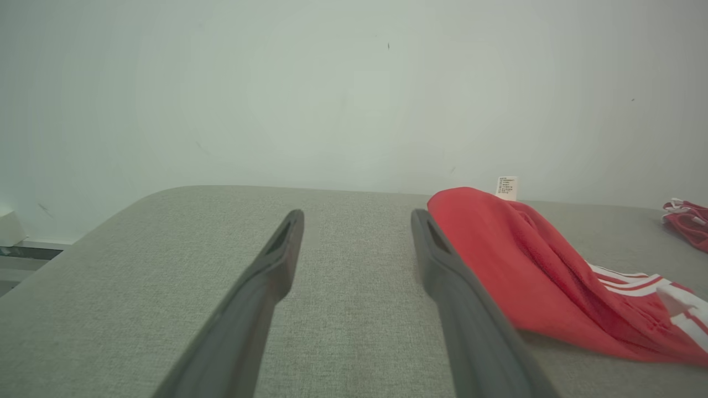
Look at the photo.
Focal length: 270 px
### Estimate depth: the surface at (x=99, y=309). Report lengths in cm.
The estimated depth of the surface at (x=99, y=309) from the camera is 22.6 centimetres.

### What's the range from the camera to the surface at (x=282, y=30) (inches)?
In this image, the depth of the surface at (x=282, y=30) is roughly 20.0 inches.

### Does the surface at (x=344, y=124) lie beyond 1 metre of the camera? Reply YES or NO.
NO.

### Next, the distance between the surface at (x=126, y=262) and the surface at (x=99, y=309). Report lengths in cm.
Going straight from the surface at (x=126, y=262) to the surface at (x=99, y=309) covers 6.6 centimetres.

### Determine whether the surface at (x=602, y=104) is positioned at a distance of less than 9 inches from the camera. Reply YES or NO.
NO.

